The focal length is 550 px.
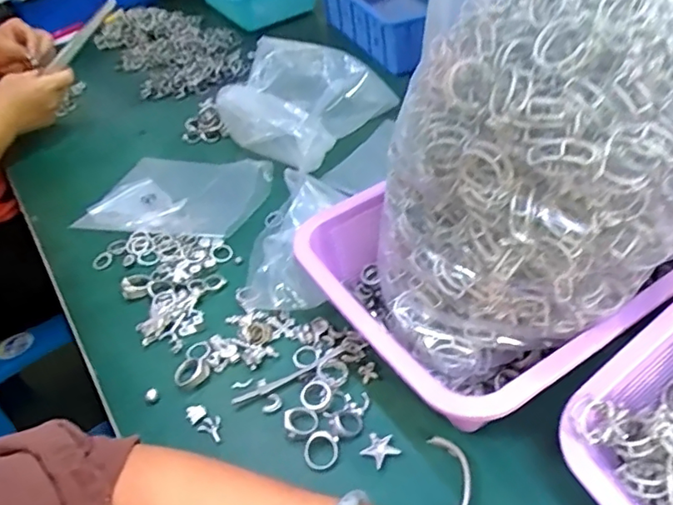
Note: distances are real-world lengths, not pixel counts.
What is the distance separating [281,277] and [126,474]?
0.225 m

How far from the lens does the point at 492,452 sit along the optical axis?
1.254 feet

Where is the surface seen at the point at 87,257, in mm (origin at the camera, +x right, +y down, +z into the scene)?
(-259, 5, 576)

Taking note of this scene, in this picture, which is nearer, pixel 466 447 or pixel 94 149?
pixel 466 447

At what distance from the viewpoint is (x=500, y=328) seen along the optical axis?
36.0 cm

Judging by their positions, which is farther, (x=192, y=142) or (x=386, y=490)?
(x=192, y=142)

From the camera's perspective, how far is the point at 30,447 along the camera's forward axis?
0.297m

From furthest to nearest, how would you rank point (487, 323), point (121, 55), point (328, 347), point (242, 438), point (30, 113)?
point (121, 55), point (30, 113), point (328, 347), point (242, 438), point (487, 323)

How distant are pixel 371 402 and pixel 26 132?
0.604 m

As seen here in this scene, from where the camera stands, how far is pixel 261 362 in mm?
451

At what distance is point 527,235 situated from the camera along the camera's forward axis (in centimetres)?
28.6

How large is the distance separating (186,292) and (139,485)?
224 millimetres

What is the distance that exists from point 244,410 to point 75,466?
14.8 centimetres

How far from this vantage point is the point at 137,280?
1.723ft

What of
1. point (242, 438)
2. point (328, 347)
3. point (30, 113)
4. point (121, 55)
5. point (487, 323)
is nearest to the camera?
point (487, 323)

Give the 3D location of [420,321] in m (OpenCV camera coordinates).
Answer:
(0.057, 0.047, 0.376)

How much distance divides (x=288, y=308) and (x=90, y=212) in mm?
293

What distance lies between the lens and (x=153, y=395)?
437 millimetres

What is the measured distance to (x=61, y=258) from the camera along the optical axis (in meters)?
0.587

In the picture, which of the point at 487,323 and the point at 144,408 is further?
the point at 144,408

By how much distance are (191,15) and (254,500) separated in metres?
0.925

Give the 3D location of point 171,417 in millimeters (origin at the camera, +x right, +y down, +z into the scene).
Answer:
(-127, 127, 427)

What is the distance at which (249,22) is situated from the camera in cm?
94.0
